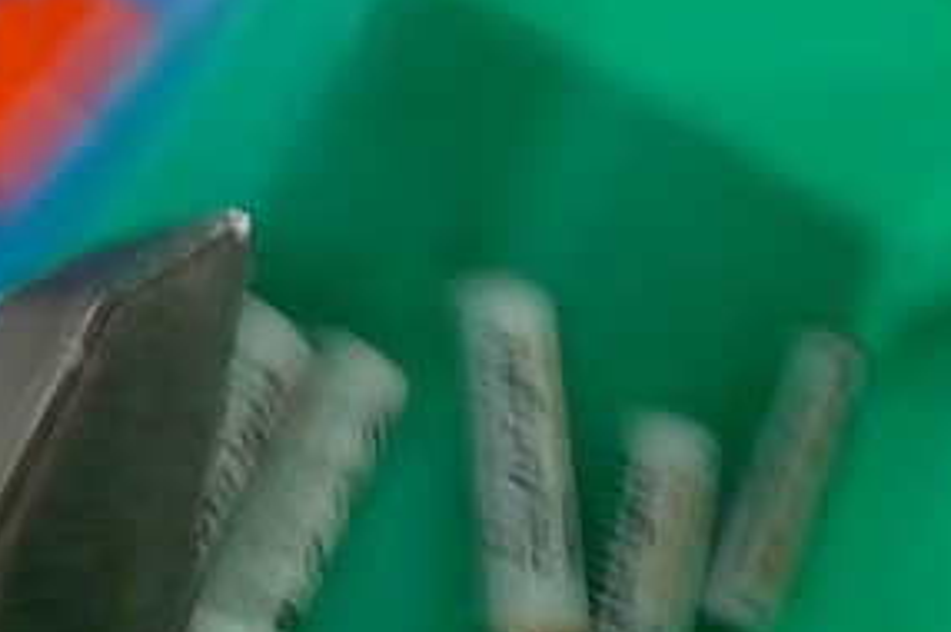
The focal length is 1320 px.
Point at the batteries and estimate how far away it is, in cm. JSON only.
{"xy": [527, 457], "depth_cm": 19.4}
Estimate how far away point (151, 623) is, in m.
0.076
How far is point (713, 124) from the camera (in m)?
0.226
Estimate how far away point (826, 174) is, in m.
0.224
